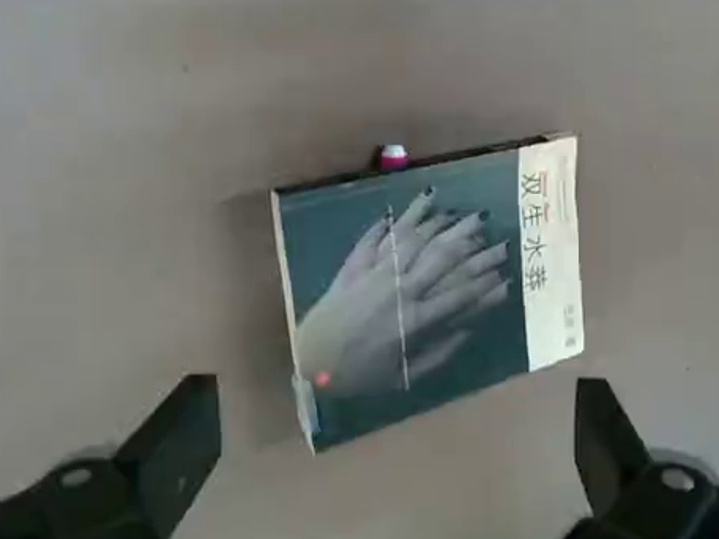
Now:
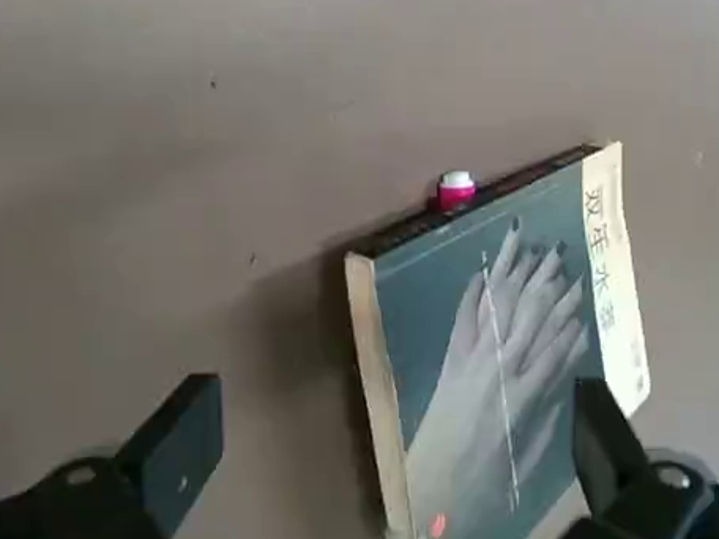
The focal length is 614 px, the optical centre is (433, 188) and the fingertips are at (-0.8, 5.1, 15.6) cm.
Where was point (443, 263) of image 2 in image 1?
[346, 208]
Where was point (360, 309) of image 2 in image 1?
[276, 230]
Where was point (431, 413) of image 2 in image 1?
[320, 306]
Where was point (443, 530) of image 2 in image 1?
[328, 383]
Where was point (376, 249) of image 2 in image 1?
[286, 191]
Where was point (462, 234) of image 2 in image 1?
[369, 189]
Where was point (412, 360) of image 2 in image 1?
[307, 268]
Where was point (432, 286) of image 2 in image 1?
[333, 222]
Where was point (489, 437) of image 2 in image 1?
[381, 335]
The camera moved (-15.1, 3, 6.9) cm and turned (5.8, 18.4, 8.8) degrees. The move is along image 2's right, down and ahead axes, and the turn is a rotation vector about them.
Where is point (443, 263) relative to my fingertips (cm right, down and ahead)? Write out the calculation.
Same point in image 1: (346, 208)
Lens distortion: small
Without the rotation = (346, 208) rotated by (-5.8, -18.4, -8.8) degrees = (136, 307)
Parallax in x = 136 - 443 = -307 px
Pixels from centre = 136 - 433 = -297 px
Depth = (focal length · move right - pixels from centre · move ahead) / parallax = (614 · (-15.1) - (-297) · 6.9) / (-307) = (-9271.4 - (-2049.3)) / (-307) = -7222.1 / (-307) = 23.5 cm
Right of the camera = (x - centre x) · depth / focal length = (443 - 433) · 23.5 / 614 = 0.4 cm
Down from the camera = (y - centre y) · depth / focal length = (263 - 188) · 23.5 / 614 = 2.9 cm
From the fingertips = (right, down, depth) - fingertips = (0.4, 2.9, 23.5) - (-0.8, 5.1, 15.6) = (1.2, -2.2, 7.9) cm
Between the fingers? no
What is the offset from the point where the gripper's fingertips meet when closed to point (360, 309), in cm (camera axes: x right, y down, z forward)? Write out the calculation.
Same point in image 1: (276, 230)
Lens distortion: small
Without the rotation = (276, 230) rotated by (-5.8, -18.4, -8.8) degrees = (50, 349)
Parallax in x = 50 - 360 = -310 px
Pixels from centre = 50 - 433 = -383 px
Depth = (focal length · move right - pixels from centre · move ahead) / parallax = (614 · (-15.1) - (-383) · 6.9) / (-310) = (-9271.4 - (-2642.7)) / (-310) = -6628.7 / (-310) = 21.4 cm
Right of the camera = (x - centre x) · depth / focal length = (360 - 433) · 21.4 / 614 = -2.5 cm
Down from the camera = (y - centre y) · depth / focal length = (309 - 188) · 21.4 / 614 = 4.2 cm
From the fingertips = (right, down, depth) - fingertips = (-2.5, 4.2, 21.4) - (-0.8, 5.1, 15.6) = (-1.7, -0.9, 5.8) cm
Between the fingers? no
